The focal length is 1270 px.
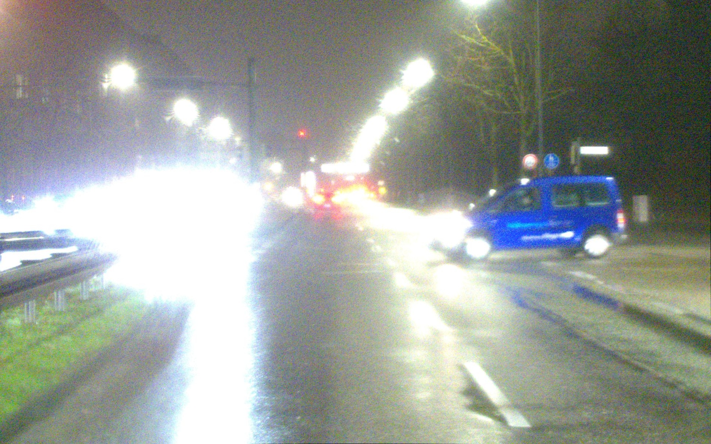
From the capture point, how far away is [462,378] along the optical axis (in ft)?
35.4

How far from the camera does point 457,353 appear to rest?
40.7ft

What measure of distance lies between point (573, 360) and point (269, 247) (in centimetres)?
3085

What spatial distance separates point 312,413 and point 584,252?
62.4 ft

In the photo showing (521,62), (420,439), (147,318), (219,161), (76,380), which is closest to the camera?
(420,439)

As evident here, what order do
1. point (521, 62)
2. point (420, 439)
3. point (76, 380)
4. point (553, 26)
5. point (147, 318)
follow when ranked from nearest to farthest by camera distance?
1. point (420, 439)
2. point (76, 380)
3. point (147, 318)
4. point (553, 26)
5. point (521, 62)

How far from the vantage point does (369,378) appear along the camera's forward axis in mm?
10705

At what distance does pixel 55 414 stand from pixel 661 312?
32.0 ft

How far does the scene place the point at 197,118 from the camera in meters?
41.9

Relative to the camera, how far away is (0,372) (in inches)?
368

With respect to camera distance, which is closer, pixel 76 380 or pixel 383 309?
pixel 76 380

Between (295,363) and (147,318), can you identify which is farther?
(147,318)

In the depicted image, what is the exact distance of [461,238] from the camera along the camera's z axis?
27537 millimetres

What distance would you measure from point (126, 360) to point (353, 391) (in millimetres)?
2510

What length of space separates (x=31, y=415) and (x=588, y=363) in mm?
5432

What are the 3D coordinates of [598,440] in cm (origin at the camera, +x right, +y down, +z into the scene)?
(156, 141, 806)

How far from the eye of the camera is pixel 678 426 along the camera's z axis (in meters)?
8.55

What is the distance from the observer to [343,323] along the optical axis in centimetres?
1483

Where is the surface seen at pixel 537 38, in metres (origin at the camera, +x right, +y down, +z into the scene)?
(8.20, -7.95, 56.55)

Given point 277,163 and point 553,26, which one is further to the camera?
point 553,26

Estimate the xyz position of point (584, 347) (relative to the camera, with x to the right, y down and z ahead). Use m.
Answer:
(2.36, 1.32, 12.97)

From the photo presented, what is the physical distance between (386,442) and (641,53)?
68959mm

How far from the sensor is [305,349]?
1264 centimetres
